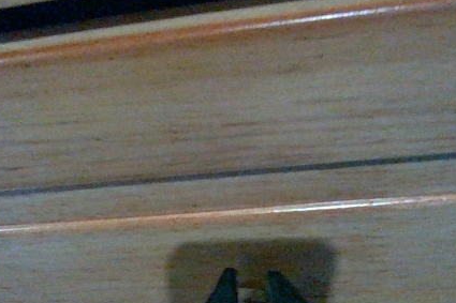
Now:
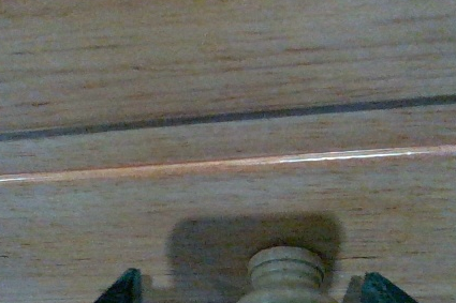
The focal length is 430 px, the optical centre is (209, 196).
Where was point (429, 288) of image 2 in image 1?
out of view
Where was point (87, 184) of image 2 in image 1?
[59, 235]
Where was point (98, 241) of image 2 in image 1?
[71, 284]
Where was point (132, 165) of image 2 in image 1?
[99, 218]
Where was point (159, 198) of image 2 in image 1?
[125, 247]
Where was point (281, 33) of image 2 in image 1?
[219, 111]
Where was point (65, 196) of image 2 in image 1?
[40, 245]
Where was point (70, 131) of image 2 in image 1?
[41, 190]
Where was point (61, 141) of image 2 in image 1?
[34, 199]
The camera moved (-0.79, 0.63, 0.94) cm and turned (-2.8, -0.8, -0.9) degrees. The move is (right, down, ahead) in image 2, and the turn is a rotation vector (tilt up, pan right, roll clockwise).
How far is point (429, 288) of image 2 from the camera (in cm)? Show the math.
In image 1: out of view, so can't triangulate
Depth ≈ 10.7 cm
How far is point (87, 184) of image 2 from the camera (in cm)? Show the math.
In image 1: (59, 235)
Lens distortion: small
Corrected for the turn = (59, 235) rotated by (2.8, 0.8, 0.9) degrees = (66, 211)
Disparity in y = 211 - 184 = 27 px
Pixels from centre = 211 - 196 = 15 px
Depth = (focal length × move down - pixels from centre × move ahead) / disparity = (430 × 0.63 - 15 × 0.94) / 27 = (270.9 - 14.1) / 27 = 256.8 / 27 = 9.5 cm
